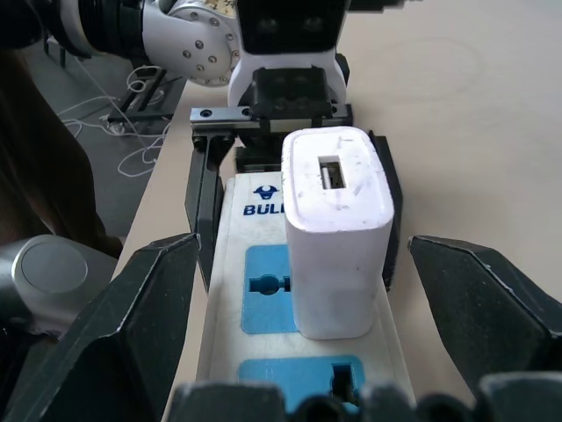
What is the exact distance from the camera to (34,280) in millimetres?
317

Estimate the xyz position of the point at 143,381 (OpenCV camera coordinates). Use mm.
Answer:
(-24, 31, 62)

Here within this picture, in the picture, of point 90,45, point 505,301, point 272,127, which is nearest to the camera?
point 505,301

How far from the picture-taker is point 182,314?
0.09m

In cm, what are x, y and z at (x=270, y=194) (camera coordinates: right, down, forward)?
(-0.2, -0.6, 14.0)

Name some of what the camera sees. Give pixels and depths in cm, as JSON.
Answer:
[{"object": "white charger", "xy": [338, 231], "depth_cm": 7.7}]

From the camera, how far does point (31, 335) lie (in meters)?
0.34

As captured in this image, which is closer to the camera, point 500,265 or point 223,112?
point 500,265

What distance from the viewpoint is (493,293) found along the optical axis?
68 mm

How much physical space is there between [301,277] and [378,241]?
2.1 centimetres

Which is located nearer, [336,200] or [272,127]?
[336,200]

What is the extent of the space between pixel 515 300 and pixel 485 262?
1.1 cm

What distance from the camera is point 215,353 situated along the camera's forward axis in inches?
3.73

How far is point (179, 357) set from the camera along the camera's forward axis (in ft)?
0.26

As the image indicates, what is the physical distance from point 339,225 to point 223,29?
204 millimetres

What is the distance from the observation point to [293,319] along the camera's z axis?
0.10 meters

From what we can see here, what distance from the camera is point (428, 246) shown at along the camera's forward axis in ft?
0.31

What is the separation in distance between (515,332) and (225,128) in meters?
0.13
